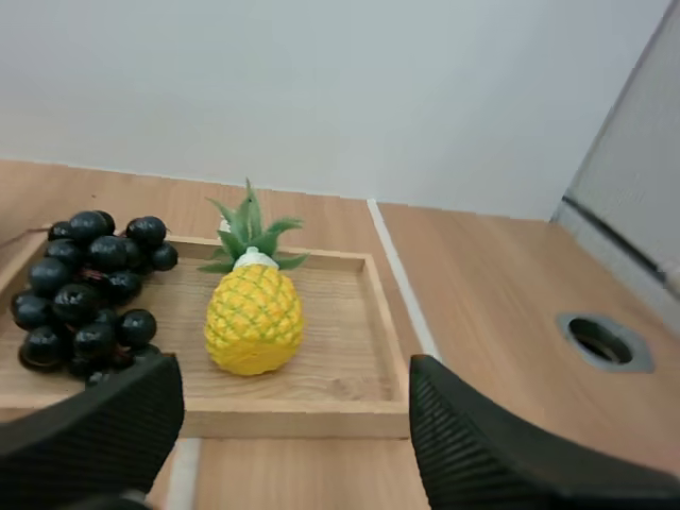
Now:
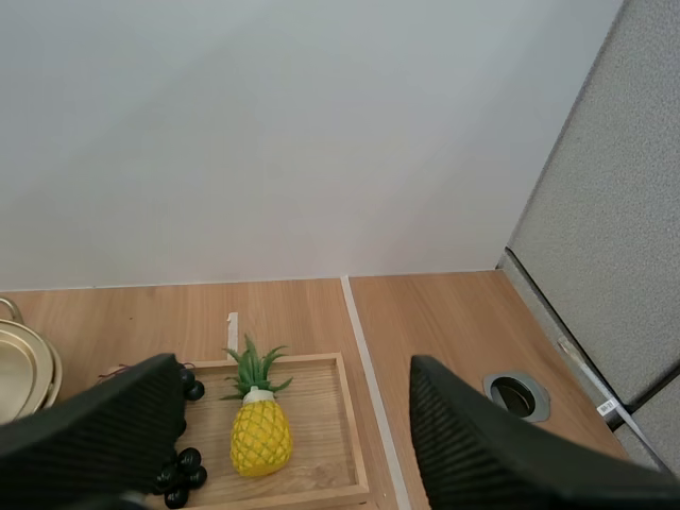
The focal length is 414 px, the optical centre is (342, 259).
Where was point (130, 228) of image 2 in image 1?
[112, 76]
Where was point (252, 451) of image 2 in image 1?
[241, 314]
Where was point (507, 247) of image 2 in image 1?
[565, 196]
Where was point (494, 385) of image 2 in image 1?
[571, 326]
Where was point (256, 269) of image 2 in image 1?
[265, 171]
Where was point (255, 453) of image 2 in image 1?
[245, 318]
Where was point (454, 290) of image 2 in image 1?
[505, 231]
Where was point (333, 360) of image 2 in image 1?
[360, 262]
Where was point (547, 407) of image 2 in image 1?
[650, 360]
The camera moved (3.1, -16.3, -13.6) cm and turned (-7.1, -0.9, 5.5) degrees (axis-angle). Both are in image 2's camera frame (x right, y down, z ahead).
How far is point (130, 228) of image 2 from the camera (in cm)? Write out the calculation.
In image 1: (112, 76)
Lens distortion: small
Corrected for the turn = (112, 76) rotated by (7.1, 0.9, -5.5) degrees = (87, 38)
Shift in y = 38 - 228 = -190 px
Pixels from centre = 38 - 259 = -221 px
Depth = (focal length * move down - pixels from centre * move ahead) / shift = (414 * (-16.3) - (-221) * (-13.6)) / (-190) = (-6748.2 - 3005.6) / (-190) = -9753.8 / (-190) = 51.3 cm
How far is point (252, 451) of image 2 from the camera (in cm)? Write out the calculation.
In image 1: (241, 314)
Lens distortion: small
Corrected for the turn = (241, 314) rotated by (7.1, 0.9, -5.5) degrees = (252, 271)
Shift in y = 271 - 451 = -180 px
Pixels from centre = 271 - 259 = 12 px
Depth = (focal length * move down - pixels from centre * move ahead) / shift = (414 * (-16.3) - 12 * (-13.6)) / (-180) = (-6748.2 - (-163.2)) / (-180) = -6585 / (-180) = 36.6 cm
